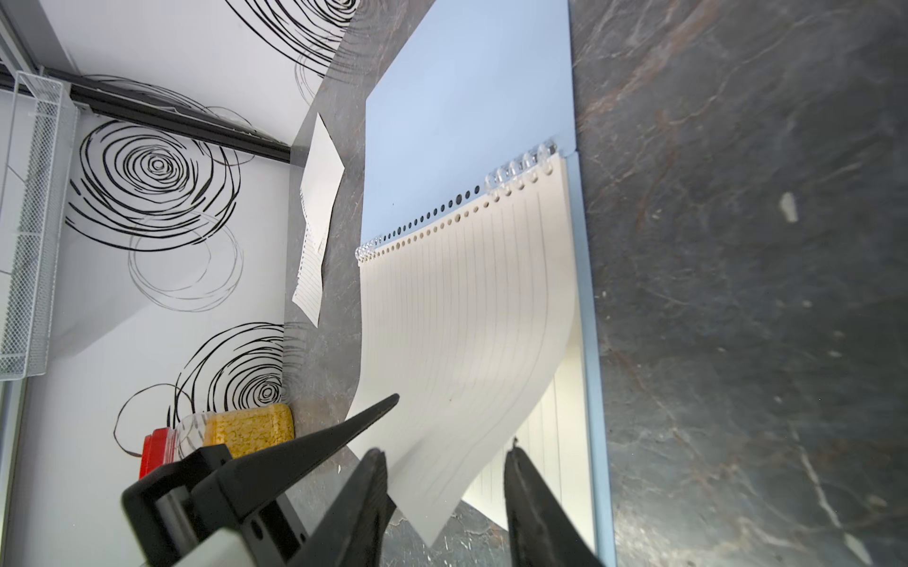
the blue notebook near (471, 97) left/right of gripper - Right.
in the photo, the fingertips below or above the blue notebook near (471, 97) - Below.
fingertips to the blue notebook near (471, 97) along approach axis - 19.3 centimeters.
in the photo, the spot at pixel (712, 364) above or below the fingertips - Above.
